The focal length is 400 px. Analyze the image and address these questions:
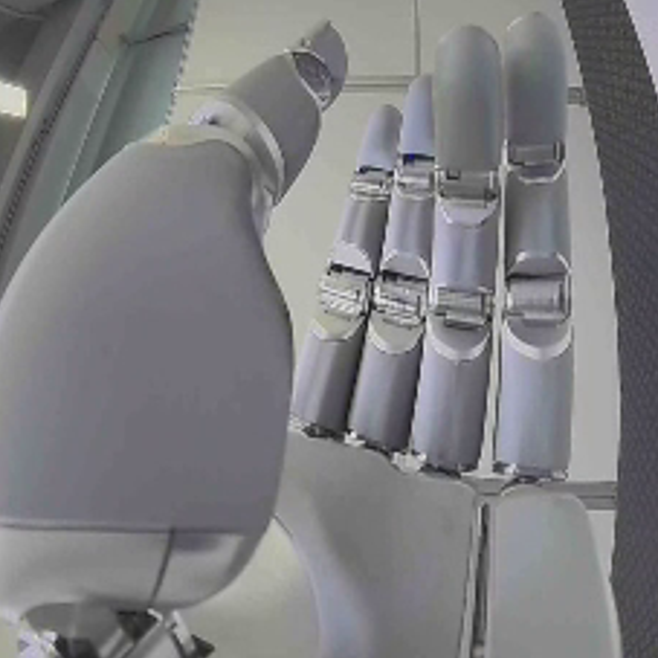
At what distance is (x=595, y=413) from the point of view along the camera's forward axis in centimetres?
92.9

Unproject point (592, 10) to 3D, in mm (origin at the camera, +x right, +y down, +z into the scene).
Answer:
(260, -217, 277)

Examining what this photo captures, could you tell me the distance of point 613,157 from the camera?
0.973 feet

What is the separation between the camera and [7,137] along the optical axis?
128.2 centimetres

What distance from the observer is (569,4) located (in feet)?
1.070

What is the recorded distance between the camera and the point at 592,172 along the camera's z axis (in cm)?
98.9

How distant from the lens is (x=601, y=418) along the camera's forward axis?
0.924m

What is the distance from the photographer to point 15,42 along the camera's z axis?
1.485 meters

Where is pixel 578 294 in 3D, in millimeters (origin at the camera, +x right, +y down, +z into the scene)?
(667, -42, 963)

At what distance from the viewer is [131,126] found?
175.8cm

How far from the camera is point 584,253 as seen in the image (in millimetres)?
978

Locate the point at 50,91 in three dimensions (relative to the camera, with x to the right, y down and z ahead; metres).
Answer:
(-1.358, -0.875, 1.450)
